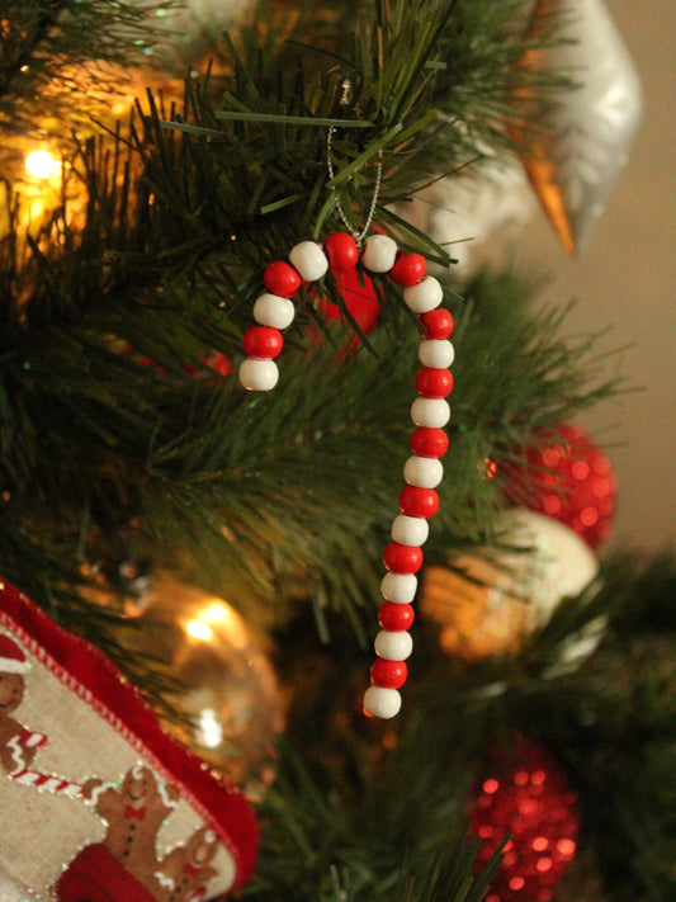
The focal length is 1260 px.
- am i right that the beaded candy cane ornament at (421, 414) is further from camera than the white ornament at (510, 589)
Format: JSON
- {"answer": false}
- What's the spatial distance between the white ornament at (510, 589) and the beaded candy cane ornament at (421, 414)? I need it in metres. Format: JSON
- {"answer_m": 0.156}
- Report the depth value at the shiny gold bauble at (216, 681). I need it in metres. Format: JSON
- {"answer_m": 0.419}
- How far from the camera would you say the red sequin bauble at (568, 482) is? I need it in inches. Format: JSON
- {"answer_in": 20.5}
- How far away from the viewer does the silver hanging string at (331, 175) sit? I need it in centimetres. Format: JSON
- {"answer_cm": 30.1}
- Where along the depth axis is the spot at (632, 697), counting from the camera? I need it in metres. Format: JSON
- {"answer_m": 0.485}
